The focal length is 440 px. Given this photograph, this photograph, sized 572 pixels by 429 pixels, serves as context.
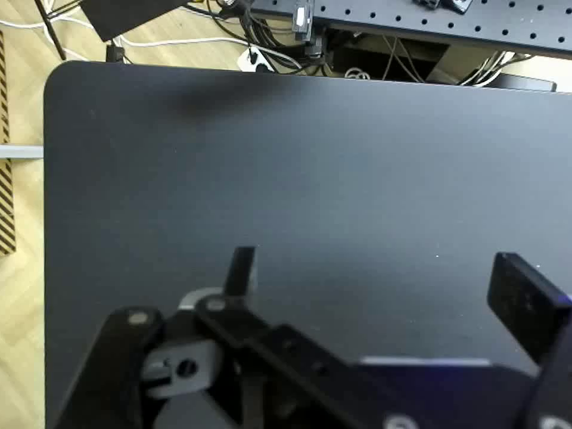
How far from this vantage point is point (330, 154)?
1.875 ft

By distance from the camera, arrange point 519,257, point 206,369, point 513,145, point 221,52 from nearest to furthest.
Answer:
point 206,369, point 519,257, point 513,145, point 221,52

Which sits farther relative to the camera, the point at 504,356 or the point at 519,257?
the point at 504,356

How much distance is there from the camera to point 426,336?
58.3cm

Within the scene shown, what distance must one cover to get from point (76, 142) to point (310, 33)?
1.205ft

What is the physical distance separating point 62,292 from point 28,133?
103.5 centimetres

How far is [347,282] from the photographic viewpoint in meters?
0.594

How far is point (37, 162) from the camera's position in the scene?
1.482m

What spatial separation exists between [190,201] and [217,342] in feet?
1.743

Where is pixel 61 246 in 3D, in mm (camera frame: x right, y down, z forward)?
(-342, 49, 672)

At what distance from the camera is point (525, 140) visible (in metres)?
0.522

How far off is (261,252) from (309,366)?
1.733 feet

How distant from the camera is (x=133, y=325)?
0.104 m

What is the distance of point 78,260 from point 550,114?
673 millimetres

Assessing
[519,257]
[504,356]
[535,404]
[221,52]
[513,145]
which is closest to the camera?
[535,404]

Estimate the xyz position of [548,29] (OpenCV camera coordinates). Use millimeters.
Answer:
(299, -211, 495)

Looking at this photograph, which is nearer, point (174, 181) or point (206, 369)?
point (206, 369)

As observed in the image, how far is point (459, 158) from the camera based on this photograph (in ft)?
1.773

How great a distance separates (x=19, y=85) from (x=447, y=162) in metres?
1.474

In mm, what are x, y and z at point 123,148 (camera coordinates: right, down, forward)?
(-232, -95, 627)

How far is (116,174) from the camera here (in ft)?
2.088

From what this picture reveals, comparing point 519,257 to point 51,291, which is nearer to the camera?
point 519,257

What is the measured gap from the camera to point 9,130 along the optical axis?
58.86 inches
